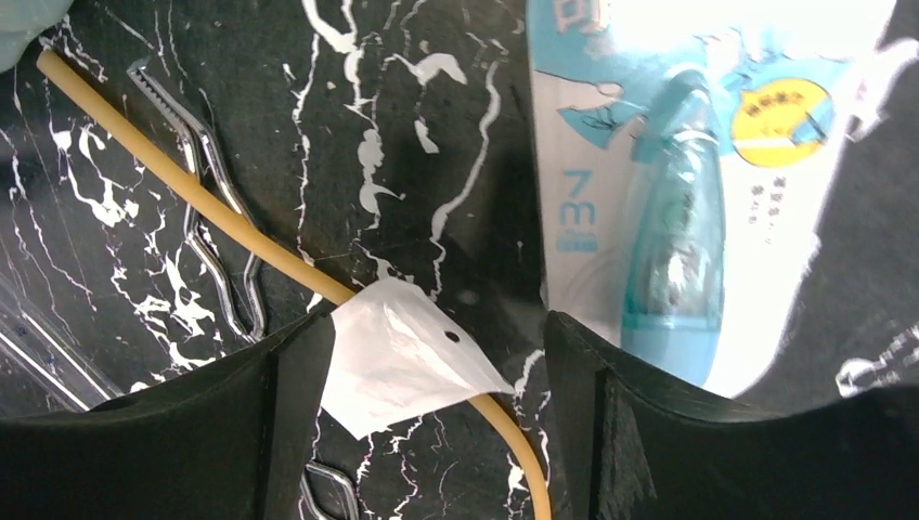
From the camera's view, to sweep the amber tubing @ 217,206 away from the gripper, do you sweep to the right?
Answer: No
A sideways reach starts at the amber tubing @ 217,206 and ends at the blue tape dispenser @ 671,184. Which image direction is that, right or left?
Answer: Right
The gripper is over the blue tape dispenser @ 671,184 and must go to the white packet @ 395,364. Which way across the image should it move, right or left?
Answer: Left
If this photo were rotated 180 degrees, which would then sit nearer the bottom edge, the white packet @ 395,364 or the blue tape dispenser @ 671,184?
Answer: The blue tape dispenser
